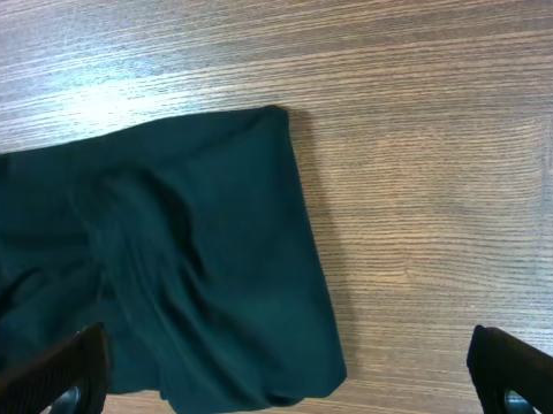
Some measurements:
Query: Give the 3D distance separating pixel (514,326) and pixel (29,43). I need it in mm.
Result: Approx. 375mm.
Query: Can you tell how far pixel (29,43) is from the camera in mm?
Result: Approx. 271mm.
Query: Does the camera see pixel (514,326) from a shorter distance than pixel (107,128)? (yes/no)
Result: Yes.
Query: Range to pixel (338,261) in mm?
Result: Approx. 242mm.
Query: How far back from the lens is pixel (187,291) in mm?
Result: Approx. 261mm.
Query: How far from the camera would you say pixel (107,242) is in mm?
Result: Approx. 272mm.
